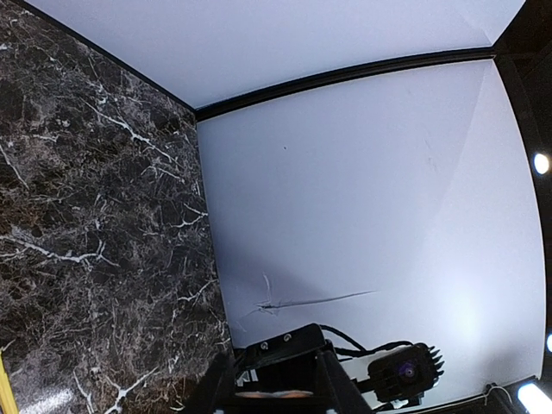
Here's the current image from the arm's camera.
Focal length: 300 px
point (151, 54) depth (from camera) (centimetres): 54.2
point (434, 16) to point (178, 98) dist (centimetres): 70.2
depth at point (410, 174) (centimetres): 71.9
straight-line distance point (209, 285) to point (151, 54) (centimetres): 55.5
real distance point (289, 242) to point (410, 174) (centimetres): 37.7
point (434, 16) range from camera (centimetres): 52.3
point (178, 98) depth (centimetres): 76.4
